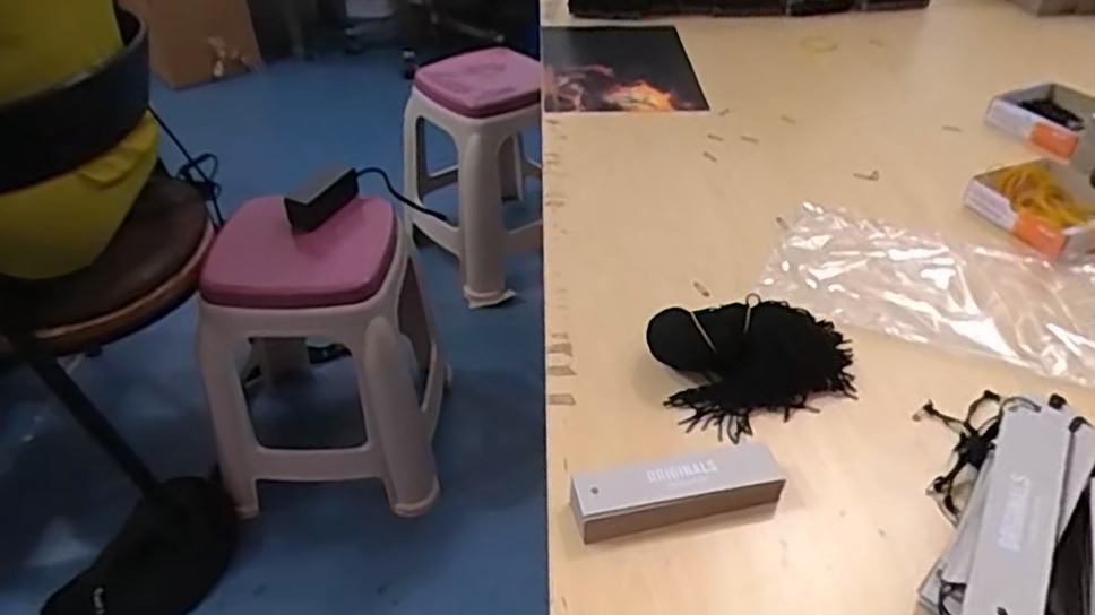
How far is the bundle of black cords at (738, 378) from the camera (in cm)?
55.3
